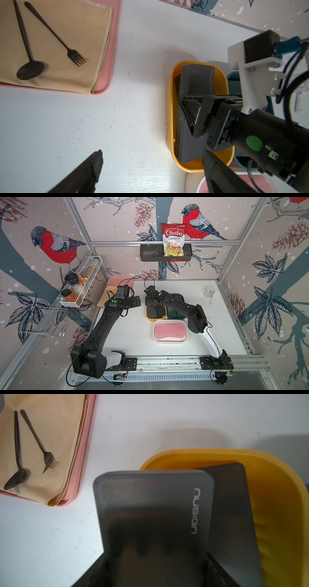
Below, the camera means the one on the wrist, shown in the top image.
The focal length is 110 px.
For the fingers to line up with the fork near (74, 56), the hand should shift 194 mm to the left.
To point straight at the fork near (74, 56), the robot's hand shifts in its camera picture up.
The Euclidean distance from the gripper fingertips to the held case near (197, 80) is 163 mm.
